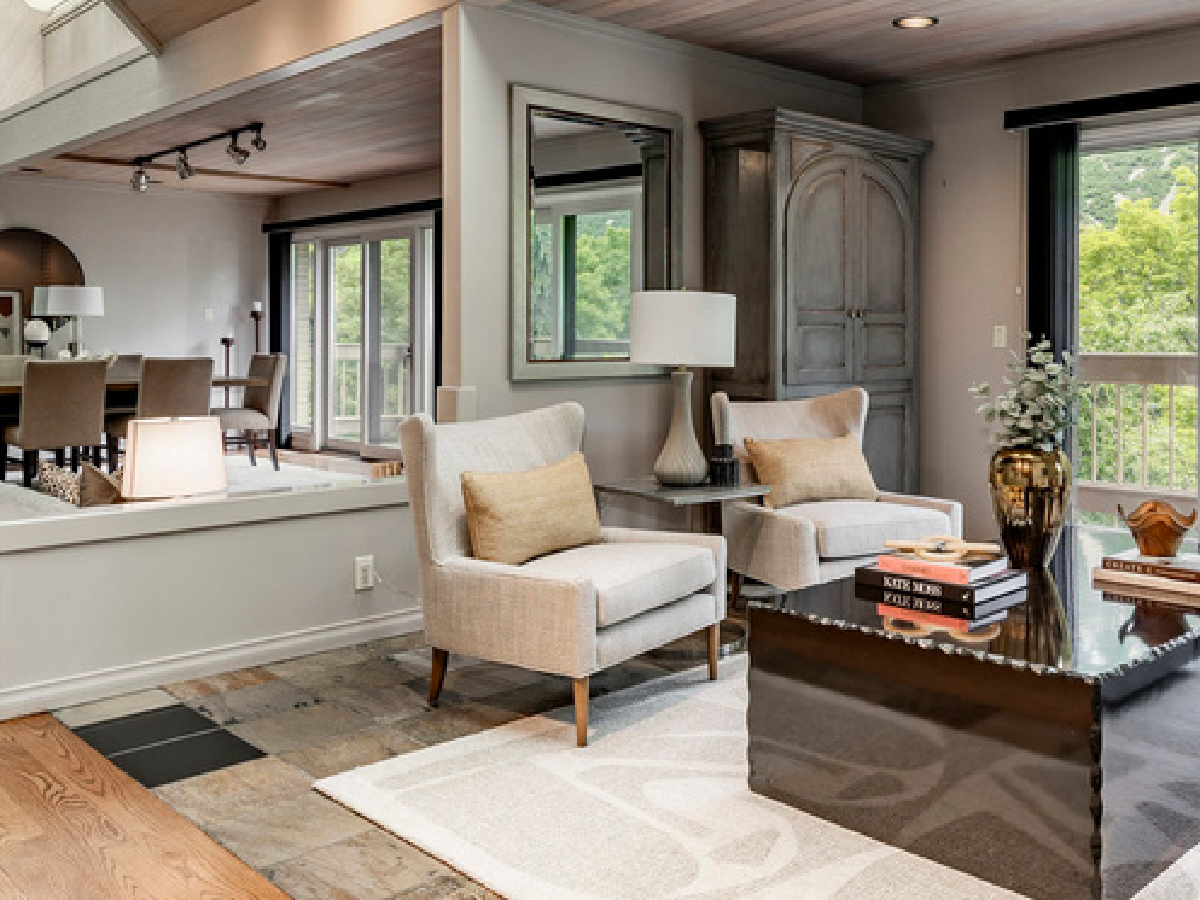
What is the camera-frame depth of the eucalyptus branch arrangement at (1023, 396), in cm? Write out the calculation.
Edge pixels: (1032, 338), (1032, 449)
Actual size across the view ≈ 28.4 cm
Apparent size = 449 − 338 = 111 px
Focal length ≈ 1170 px
Distance = focal length × actual size / apparent size = 1170 × 28.4 / 111 = 299.4 cm
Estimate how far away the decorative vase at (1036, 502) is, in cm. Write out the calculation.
Edge pixels: (1030, 447), (1030, 573)
Actual size across the view ≈ 32.2 cm
Apparent size = 573 − 447 = 126 px
Distance = focal length × actual size / apparent size = 1170 × 32.2 / 126 = 299.0 cm
